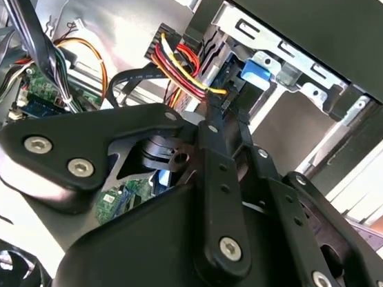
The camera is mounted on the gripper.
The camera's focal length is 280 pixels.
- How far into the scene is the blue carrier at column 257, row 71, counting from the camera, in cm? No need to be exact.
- 15 cm.
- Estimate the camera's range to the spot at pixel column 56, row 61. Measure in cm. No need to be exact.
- 22 cm.
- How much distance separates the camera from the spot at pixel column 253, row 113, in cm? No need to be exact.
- 17 cm.
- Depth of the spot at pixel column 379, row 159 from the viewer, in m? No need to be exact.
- 0.37 m.
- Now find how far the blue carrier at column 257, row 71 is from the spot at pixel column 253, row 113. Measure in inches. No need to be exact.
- 1 in.
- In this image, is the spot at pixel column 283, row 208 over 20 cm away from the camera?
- No.
